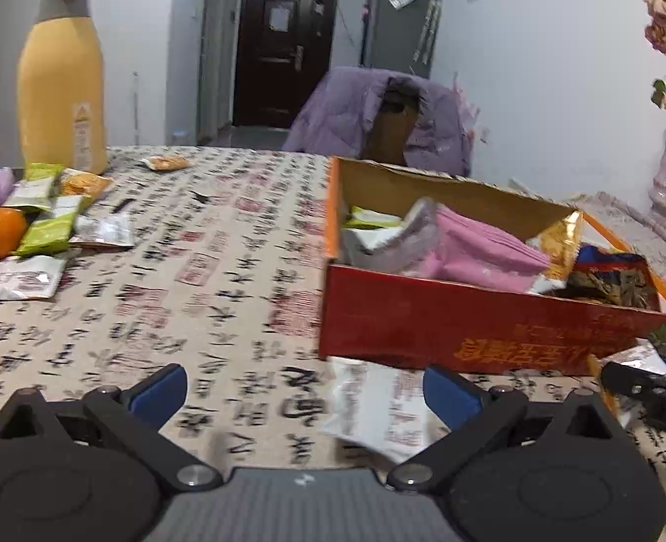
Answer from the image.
### Tell me how far into the scene point (486, 113) sits, measured from the camera.
a) 1.112 meters
b) 1.776 meters
b

### I need the actual distance from point (556, 384) to point (223, 445), not the on-screen one.
a) 0.059 meters
b) 0.117 meters
c) 0.457 meters
d) 0.231 meters
d

### What is the depth value of point (611, 213)?
a) 0.693 meters
b) 0.146 meters
c) 0.317 meters
d) 1.512 meters
a

### Does point (223, 445) lie farther from the camera than point (556, 384)?
a) No
b) Yes
a

### Which sits further from the lens, point (541, 394) or point (120, 177)?
a) point (120, 177)
b) point (541, 394)
a

